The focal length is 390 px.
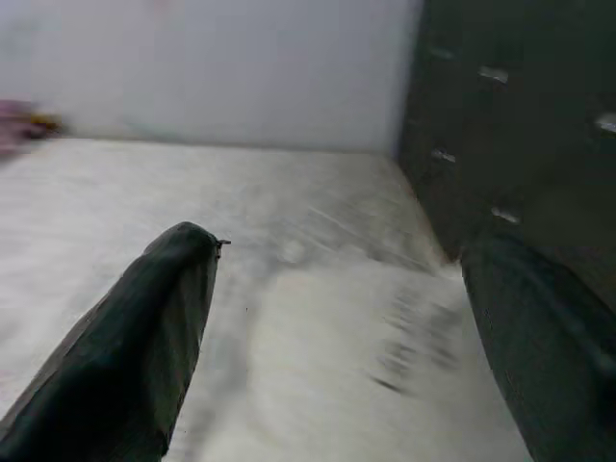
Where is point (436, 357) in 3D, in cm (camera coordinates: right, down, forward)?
(11.8, 12.1, 37.3)

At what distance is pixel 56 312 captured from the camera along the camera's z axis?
615mm

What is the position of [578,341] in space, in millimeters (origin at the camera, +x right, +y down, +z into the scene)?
(43, 18, 63)

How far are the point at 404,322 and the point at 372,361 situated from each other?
0.224ft

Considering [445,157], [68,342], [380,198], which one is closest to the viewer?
[68,342]

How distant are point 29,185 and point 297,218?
0.663m

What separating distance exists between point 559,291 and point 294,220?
31.97 inches

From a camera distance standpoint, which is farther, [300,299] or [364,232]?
[364,232]

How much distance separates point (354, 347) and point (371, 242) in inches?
18.61

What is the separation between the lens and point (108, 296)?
6.7cm

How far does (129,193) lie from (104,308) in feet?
3.184

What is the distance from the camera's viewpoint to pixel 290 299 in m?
0.466

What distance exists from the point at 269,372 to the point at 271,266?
401 mm

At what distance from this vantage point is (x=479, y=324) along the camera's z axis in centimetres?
9.7

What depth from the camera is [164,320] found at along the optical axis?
0.068 metres

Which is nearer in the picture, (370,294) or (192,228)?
(192,228)

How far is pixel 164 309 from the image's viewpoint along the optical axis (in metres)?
0.068

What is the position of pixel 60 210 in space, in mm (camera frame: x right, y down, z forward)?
(-554, -41, 870)

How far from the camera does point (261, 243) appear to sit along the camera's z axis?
31.59 inches

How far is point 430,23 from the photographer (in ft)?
3.022

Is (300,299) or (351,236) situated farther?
(351,236)

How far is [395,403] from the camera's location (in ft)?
1.068

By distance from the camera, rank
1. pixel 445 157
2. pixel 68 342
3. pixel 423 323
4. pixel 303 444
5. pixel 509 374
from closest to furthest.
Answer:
1. pixel 68 342
2. pixel 509 374
3. pixel 303 444
4. pixel 423 323
5. pixel 445 157
